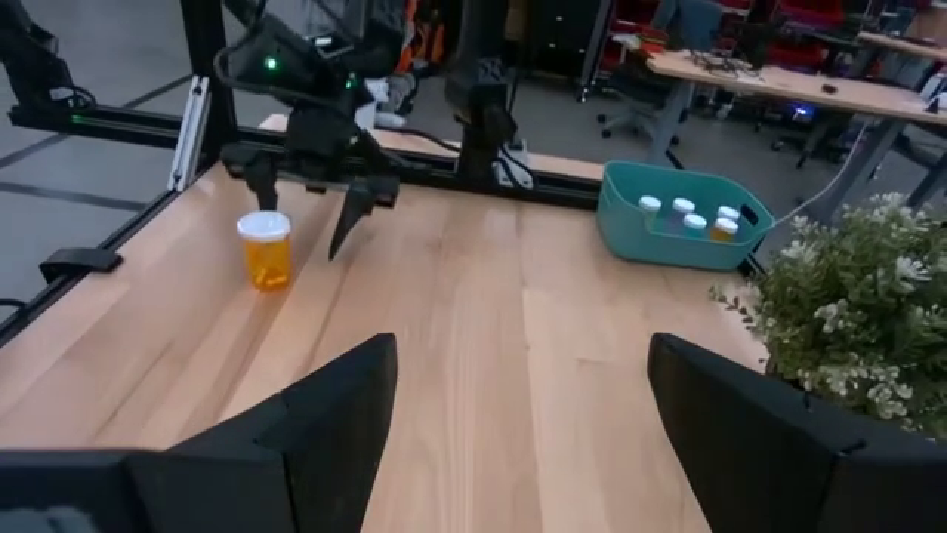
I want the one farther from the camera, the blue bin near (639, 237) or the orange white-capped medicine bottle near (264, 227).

The blue bin.

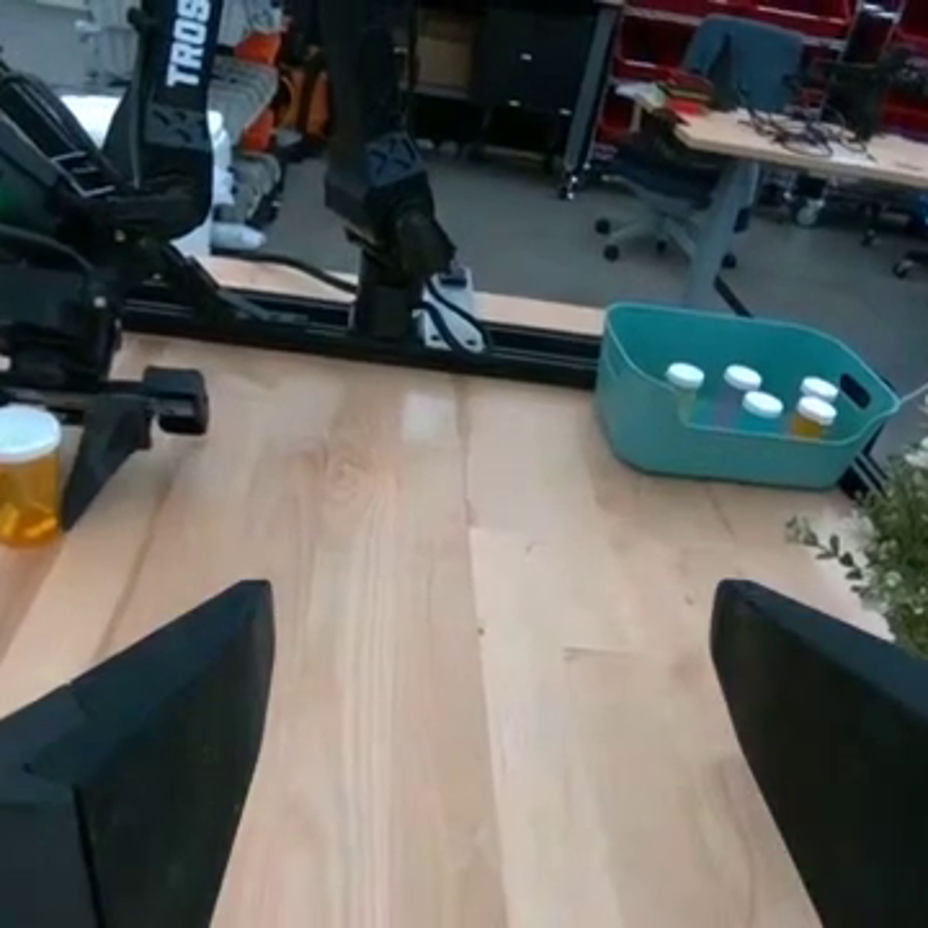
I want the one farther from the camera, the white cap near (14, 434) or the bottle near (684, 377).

The bottle.

